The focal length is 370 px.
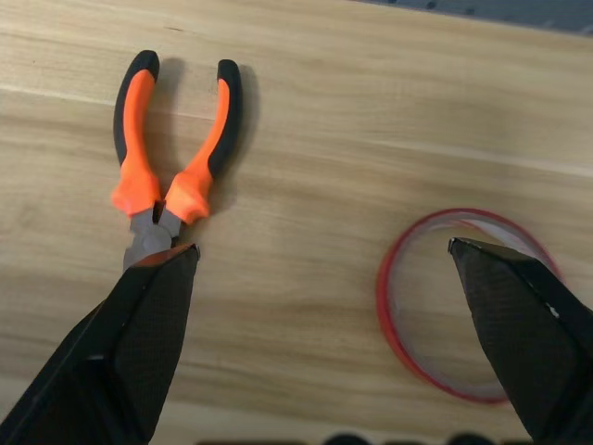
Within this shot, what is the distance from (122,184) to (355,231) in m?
0.11

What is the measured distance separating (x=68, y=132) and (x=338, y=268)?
0.15 meters

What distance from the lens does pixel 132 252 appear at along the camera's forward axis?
0.511 ft

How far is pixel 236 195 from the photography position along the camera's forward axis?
7.09 inches

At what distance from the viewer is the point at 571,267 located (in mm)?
184

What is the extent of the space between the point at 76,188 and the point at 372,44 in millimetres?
180

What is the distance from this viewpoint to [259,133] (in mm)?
192

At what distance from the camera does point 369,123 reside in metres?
0.20

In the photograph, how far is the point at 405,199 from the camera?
18.8 cm

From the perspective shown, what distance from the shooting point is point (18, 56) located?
7.55 inches

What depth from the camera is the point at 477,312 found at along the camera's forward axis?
91mm

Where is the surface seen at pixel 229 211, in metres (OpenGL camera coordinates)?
(-0.030, 0.006, -0.177)

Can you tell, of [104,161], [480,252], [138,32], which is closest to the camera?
[480,252]

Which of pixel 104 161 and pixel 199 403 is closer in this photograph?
pixel 199 403

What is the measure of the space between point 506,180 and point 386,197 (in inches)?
2.69

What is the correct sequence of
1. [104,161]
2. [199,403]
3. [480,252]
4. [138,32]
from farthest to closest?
[138,32] → [104,161] → [199,403] → [480,252]

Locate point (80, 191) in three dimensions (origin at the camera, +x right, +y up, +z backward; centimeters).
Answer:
(-10.1, 1.5, -17.3)

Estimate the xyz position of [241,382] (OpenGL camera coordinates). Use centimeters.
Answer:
(-2.2, -6.8, -15.6)

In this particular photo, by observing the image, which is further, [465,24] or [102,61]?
[465,24]

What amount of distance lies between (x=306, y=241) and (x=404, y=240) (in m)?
0.05

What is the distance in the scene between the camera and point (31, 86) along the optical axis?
18.7 cm

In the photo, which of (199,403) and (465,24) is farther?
(465,24)
